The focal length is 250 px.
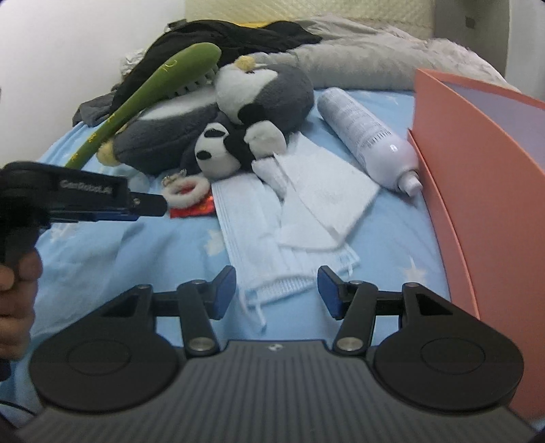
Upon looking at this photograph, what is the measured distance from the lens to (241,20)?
1.403 metres

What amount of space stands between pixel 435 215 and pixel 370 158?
0.295ft

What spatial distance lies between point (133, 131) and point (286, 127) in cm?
20.1

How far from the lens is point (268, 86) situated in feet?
0.967

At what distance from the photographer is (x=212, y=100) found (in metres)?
0.305

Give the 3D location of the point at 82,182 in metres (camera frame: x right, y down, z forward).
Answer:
(-0.110, -0.016, 0.112)

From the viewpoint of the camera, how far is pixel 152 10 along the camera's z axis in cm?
131.5

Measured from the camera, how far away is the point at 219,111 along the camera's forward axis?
0.309 metres

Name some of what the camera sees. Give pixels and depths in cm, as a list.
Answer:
- pink box (484, 177): 11.8 cm
- white bottle (371, 142): 24.8 cm
- face mask (252, 245): 20.2 cm

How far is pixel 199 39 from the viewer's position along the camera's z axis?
0.453m

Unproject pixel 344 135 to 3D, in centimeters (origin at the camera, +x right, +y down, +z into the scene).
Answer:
(8.5, -9.6, 30.4)

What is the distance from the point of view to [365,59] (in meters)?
0.448

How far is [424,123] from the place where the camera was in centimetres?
23.2

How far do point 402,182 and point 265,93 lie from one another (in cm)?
19.4

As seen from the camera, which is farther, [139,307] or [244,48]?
[244,48]

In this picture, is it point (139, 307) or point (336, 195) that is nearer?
point (139, 307)

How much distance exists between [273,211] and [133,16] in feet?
6.723

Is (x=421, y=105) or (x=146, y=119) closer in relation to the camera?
(x=421, y=105)
